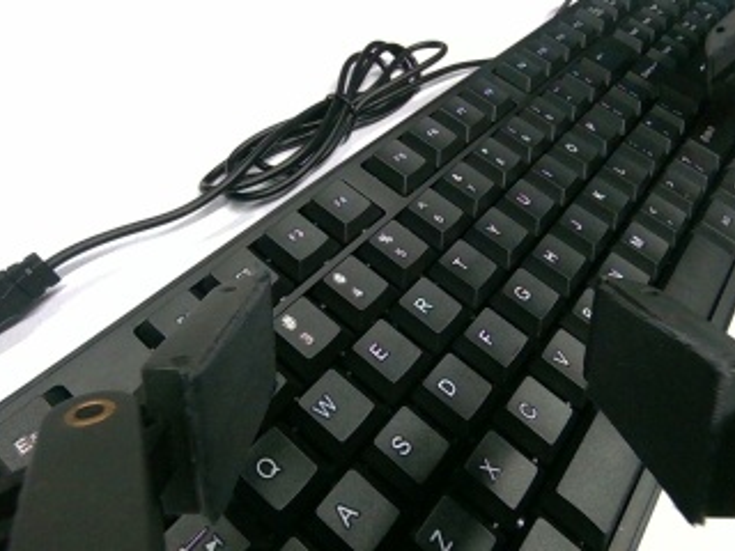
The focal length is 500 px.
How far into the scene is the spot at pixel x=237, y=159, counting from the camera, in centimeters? Approximately 18.0 cm
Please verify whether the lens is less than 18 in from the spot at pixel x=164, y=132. Yes
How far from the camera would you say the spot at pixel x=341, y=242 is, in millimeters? Approximately 146 mm
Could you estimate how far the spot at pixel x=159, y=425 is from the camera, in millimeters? Approximately 65 mm
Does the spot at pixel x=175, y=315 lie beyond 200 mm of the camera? No
